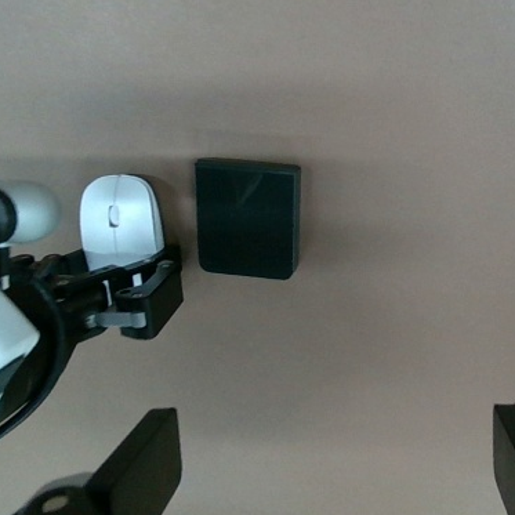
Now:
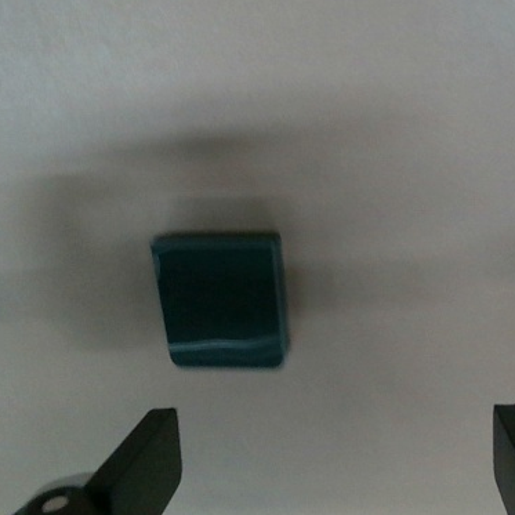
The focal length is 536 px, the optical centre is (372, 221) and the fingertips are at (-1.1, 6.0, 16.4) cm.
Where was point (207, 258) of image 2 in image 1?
[239, 179]
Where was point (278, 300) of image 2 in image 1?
[294, 223]
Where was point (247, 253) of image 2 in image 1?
[273, 176]
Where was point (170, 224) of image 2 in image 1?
[210, 149]
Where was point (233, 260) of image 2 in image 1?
[260, 183]
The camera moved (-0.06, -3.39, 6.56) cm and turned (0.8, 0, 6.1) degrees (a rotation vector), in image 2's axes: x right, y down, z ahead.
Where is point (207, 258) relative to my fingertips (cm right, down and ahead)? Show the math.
In image 1: (239, 179)
Lens distortion: small
With the camera's turn undone = (239, 179) rotated by (-0.8, 0, -6.1) degrees = (236, 201)
Disparity in y = 201 - 258 = -57 px
Pixels from centre = 201 - 221 = -20 px
Depth = (focal length * move down - pixels from centre * move ahead) / disparity = (536 * (-3.39) - (-20) * 6.56) / (-57) = (-1817.04 - (-131.2)) / (-57) = -1685.84 / (-57) = 29.6 cm
Right of the camera = (x - centre x) * depth / focal length = (207 - 372) * 29.6 / 536 = -9.1 cm
Down from the camera = (y - centre y) * depth / focal length = (258 - 221) * 29.6 / 536 = 2.0 cm
From the fingertips = (right, down, depth) - fingertips = (-9.1, 2.0, 29.6) - (-1.1, 6.0, 16.4) = (-8.0, -4.0, 13.2) cm
Between the fingers? no
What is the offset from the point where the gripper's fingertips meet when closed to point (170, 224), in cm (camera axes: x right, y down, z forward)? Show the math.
In image 1: (210, 149)
Lens distortion: small
With the camera's turn undone = (210, 149) rotated by (-0.8, 0, -6.1) degrees = (204, 174)
Disparity in y = 174 - 224 = -50 px
Pixels from centre = 174 - 221 = -47 px
Depth = (focal length * move down - pixels from centre * move ahead) / disparity = (536 * (-3.39) - (-47) * 6.56) / (-50) = (-1817.04 - (-308.32)) / (-50) = -1508.72 / (-50) = 30.2 cm
Right of the camera = (x - centre x) * depth / focal length = (170 - 372) * 30.2 / 536 = -11.4 cm
Down from the camera = (y - centre y) * depth / focal length = (224 - 221) * 30.2 / 536 = 0.2 cm
From the fingertips = (right, down, depth) - fingertips = (-11.4, 0.2, 30.2) - (-1.1, 6.0, 16.4) = (-10.3, -5.8, 13.8) cm
Between the fingers? no
